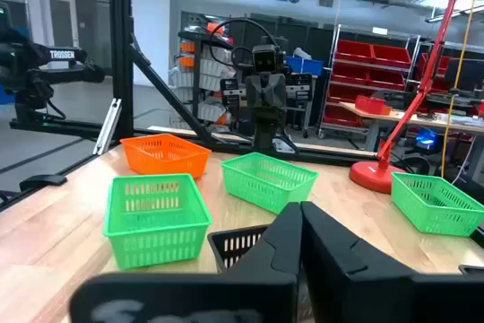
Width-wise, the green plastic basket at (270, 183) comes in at 15.3 cm.
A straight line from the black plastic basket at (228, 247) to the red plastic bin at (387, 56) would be 367.8 cm long.
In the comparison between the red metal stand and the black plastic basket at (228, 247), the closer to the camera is the black plastic basket.
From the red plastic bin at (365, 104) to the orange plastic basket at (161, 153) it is 194.0 cm.
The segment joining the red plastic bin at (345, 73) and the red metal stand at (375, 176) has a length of 313.1 cm.
